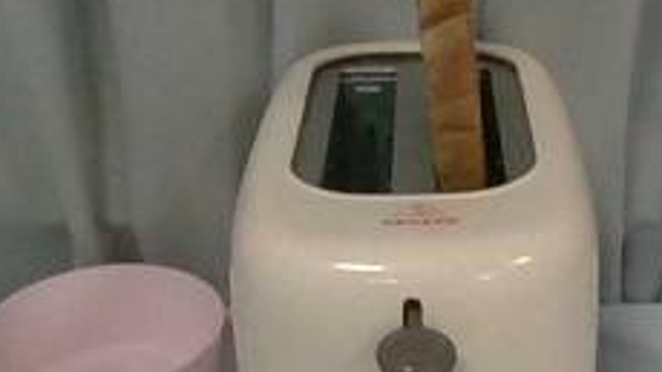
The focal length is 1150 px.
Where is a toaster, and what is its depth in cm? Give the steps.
Location: (413, 321)
Edge pixels: (234, 330), (594, 330)
Apparent span = 594 − 234 = 360 px
Actual span ≈ 12.1 cm
Distance = focal length × actual span / apparent span = 1150 × 12.1 / 360 = 38.7 cm
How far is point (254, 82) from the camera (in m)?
0.54
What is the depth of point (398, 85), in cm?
50.1
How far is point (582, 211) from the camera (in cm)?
38.9
